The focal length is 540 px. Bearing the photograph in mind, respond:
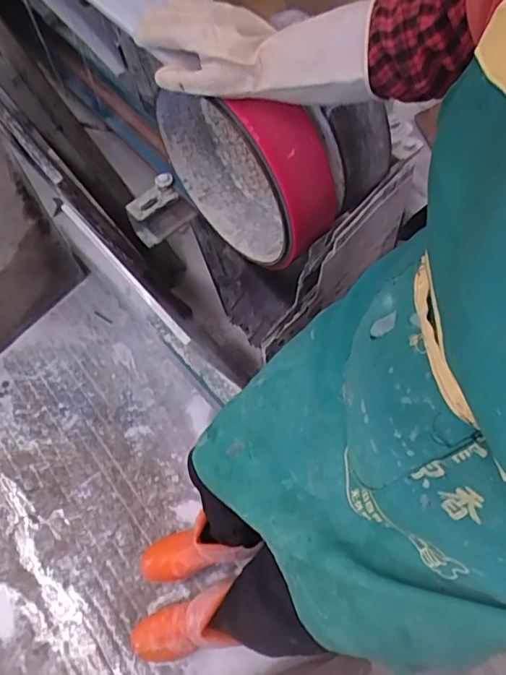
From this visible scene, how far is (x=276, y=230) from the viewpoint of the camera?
81.7cm

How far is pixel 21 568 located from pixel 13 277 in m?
0.61

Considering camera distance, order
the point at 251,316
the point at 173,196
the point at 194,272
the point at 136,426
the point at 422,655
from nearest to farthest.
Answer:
the point at 422,655
the point at 173,196
the point at 251,316
the point at 136,426
the point at 194,272

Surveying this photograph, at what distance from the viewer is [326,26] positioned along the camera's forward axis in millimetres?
497

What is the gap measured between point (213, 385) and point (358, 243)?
43.0 cm

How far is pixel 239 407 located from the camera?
65.7 cm

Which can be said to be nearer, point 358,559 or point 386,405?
point 386,405

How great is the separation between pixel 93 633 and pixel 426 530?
88.5cm

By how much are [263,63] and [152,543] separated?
0.91m

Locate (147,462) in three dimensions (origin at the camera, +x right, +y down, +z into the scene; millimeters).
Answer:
(-230, 273, 1184)

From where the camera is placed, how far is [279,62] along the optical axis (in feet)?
1.71

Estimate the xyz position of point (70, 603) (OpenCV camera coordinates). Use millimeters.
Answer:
(-359, 524, 1064)

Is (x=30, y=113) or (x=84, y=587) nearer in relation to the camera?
(x=30, y=113)

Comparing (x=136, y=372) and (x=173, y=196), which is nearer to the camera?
(x=173, y=196)

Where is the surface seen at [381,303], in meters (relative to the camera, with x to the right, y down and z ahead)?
(0.101, -0.027, 0.425)

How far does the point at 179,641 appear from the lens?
0.98 meters

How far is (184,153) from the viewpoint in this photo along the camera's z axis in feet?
2.67

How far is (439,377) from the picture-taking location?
1.140 feet

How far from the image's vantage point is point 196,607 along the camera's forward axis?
93.1 cm

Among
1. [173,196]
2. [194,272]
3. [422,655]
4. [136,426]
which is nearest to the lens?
[422,655]

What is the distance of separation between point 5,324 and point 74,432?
1.005ft

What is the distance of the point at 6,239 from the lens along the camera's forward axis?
1.13 meters

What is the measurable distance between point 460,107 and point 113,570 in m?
1.07
